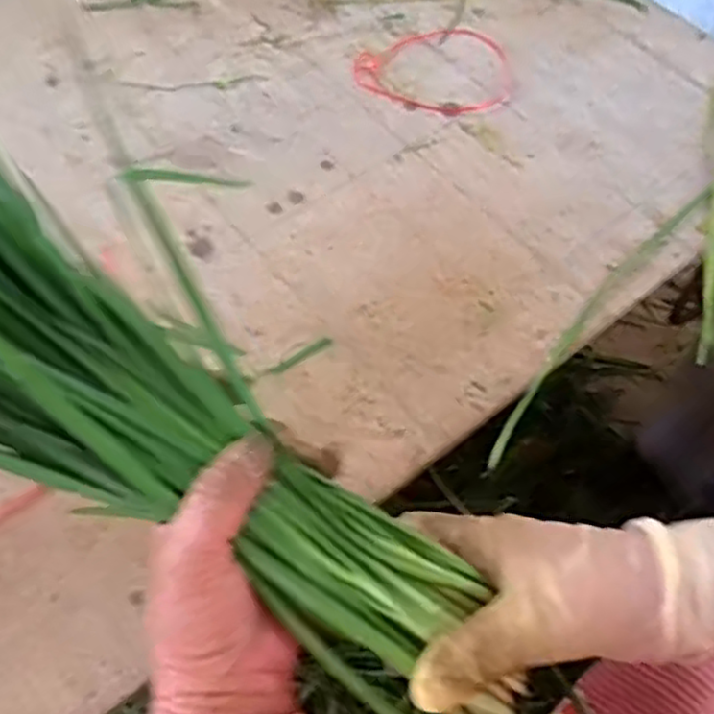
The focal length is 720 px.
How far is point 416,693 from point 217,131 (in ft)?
1.474

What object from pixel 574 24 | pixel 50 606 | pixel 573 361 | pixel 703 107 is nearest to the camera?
pixel 50 606

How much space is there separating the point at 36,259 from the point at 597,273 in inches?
14.78

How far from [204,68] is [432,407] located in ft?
1.179

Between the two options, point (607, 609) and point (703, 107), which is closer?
point (607, 609)

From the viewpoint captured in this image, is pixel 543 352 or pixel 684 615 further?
pixel 543 352

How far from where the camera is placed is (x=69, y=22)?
24.57 inches

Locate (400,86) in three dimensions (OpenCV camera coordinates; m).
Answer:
(0.037, -0.227, 0.602)

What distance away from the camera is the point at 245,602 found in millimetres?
275

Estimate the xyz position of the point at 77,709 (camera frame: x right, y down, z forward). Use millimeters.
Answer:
(-140, 176, 359)

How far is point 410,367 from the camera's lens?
46.7 cm

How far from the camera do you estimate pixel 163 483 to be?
0.899 feet

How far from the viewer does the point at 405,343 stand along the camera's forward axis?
18.82 inches

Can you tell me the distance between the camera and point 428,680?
0.268 meters

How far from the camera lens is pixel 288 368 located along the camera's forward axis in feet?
1.525

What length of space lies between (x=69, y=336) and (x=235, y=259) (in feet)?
0.780

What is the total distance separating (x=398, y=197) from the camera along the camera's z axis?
538 millimetres

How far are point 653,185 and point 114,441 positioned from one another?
1.501 ft

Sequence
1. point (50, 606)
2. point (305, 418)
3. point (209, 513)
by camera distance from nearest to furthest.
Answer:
point (209, 513), point (50, 606), point (305, 418)

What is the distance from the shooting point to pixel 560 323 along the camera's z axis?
487 millimetres

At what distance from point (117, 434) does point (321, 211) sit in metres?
0.301

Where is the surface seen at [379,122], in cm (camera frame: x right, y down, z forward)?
(1.8, -18.9, 57.9)

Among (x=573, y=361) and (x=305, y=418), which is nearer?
(x=305, y=418)
